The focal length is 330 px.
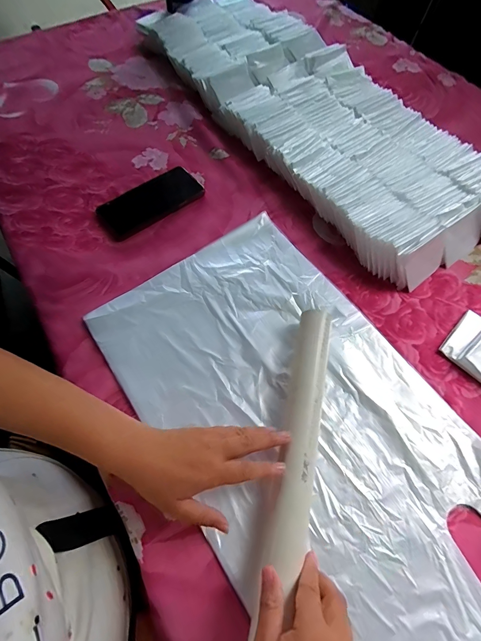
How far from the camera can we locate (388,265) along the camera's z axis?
455mm

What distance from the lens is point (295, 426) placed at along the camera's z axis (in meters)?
0.349

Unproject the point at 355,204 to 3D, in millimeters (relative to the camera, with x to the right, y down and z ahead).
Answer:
(166, -166, 470)

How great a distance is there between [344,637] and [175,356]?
305mm

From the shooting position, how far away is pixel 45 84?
0.613 meters

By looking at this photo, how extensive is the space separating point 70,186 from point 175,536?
1.746ft

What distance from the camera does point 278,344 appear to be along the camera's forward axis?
423 mm

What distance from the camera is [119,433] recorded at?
0.312m

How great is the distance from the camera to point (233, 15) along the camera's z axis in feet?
2.146

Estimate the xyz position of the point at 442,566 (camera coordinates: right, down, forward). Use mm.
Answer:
(199, 242, 322)

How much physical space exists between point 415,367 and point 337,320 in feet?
0.368

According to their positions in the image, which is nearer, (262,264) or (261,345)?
(261,345)

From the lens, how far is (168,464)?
0.987 ft

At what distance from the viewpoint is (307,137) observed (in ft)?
1.760

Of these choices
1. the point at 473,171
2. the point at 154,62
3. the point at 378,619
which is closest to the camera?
the point at 378,619

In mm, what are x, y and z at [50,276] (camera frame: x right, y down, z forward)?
(-269, -62, 463)

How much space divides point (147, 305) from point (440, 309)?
0.405m

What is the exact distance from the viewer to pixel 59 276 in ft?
1.523

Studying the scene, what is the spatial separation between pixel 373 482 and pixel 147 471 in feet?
0.784

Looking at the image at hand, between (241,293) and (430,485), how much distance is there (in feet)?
1.028

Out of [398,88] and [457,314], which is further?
[398,88]

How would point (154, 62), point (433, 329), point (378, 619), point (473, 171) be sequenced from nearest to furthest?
point (378, 619), point (433, 329), point (473, 171), point (154, 62)
